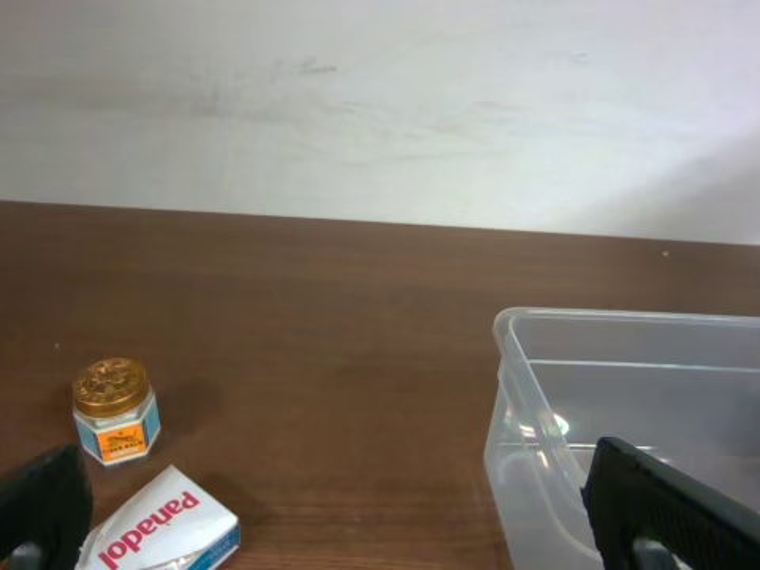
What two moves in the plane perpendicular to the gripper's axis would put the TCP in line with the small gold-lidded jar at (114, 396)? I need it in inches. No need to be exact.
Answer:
left by 5 inches / down by 4 inches
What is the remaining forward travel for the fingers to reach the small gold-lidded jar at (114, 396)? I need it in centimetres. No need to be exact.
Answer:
about 15 centimetres
